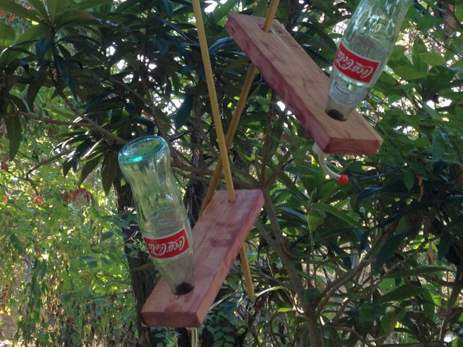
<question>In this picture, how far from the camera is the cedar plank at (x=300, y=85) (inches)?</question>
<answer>Estimated at 42.8 in.</answer>
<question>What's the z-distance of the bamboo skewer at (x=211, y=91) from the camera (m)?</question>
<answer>About 1.120 m from the camera.</answer>
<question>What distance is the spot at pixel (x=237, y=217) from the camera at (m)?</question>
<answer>Depth: 1.182 m.</answer>
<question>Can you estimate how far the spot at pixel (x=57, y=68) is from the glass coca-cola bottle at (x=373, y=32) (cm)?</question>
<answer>Roughly 66.6 cm.</answer>
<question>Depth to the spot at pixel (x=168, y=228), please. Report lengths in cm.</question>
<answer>That's 106.9 cm.</answer>
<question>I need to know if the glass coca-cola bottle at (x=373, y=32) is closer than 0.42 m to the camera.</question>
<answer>no</answer>
